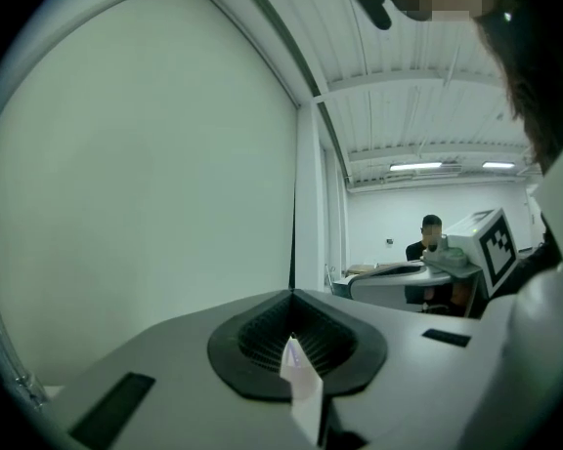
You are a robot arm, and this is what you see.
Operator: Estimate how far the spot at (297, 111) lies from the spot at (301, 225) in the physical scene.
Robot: 124.6 cm or so.
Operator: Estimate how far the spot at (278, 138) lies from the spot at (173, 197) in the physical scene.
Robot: 88.7 cm or so.
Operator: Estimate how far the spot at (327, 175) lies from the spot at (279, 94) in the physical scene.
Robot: 140.9 cm or so.
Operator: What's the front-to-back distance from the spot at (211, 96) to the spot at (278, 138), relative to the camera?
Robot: by 52.2 cm
